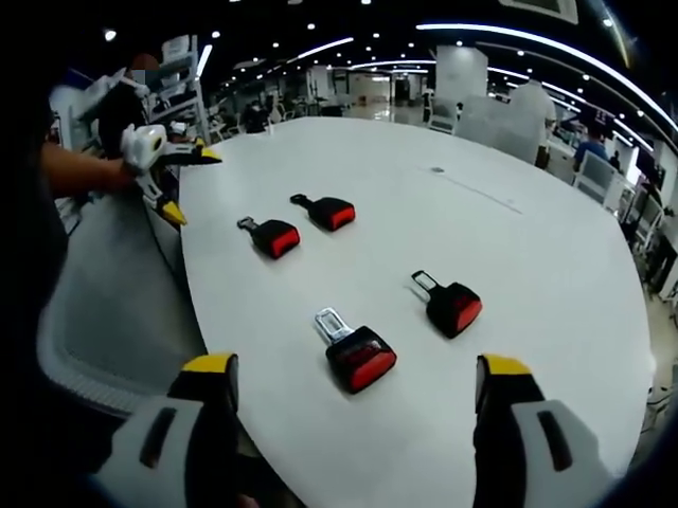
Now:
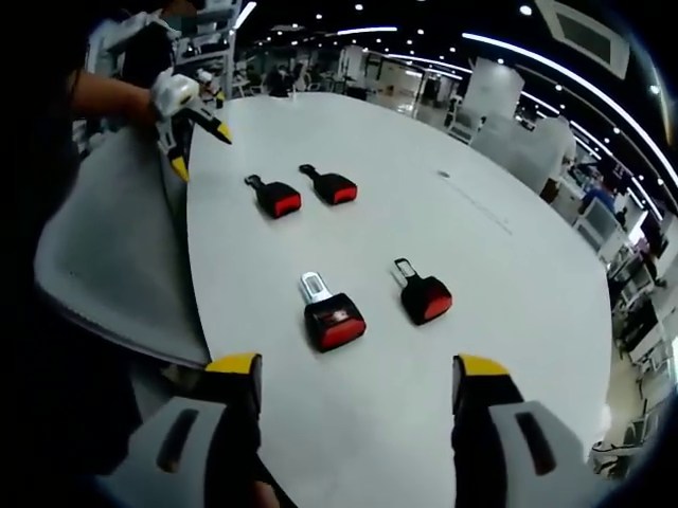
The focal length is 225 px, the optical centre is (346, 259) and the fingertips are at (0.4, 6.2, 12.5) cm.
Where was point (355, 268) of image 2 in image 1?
[369, 292]
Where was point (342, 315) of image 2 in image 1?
[369, 351]
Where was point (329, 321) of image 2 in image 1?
[356, 360]
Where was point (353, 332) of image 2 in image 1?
[384, 366]
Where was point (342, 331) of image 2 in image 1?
[372, 368]
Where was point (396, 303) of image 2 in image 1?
[423, 319]
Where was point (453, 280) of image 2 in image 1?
[475, 281]
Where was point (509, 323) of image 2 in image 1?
[541, 308]
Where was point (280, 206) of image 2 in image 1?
[278, 245]
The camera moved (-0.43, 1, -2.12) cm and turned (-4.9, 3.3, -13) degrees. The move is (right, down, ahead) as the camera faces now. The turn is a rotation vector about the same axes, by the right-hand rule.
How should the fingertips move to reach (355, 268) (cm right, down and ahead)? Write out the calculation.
Match in image 1: (369, 292)
Lens distortion: small
With the camera's turn undone = (369, 292) rotated by (4.9, -3.3, 13) degrees = (350, 275)
Parallax in y = 275 - 268 = 7 px, too small to triangulate
Estimated depth ≈ 27.8 cm
Right of the camera = (x - centre x) × depth / focal length = (355 - 346) × 27.8 / 225 = 1.1 cm
Down from the camera = (y - centre y) × depth / focal length = (268 - 259) × 27.8 / 225 = 1.1 cm
From the fingertips = (right, down, depth) - fingertips = (1.1, 1.1, 27.8) - (0.4, 6.2, 12.5) = (0.7, -5.1, 15.3) cm
Is that point where the fingertips would close? no
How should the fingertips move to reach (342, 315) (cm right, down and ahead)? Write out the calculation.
Match in image 1: (369, 351)
Lens distortion: too large to triangulate
Estimated depth ≈ 20.2 cm
Right of the camera ≈ -0.3 cm
Down from the camera ≈ 5.2 cm
From the fingertips = (right, down, depth) - fingertips = (-0.3, 5.2, 20.2) - (0.4, 6.2, 12.5) = (-0.7, -1.0, 7.7) cm
Is that point where the fingertips would close? no
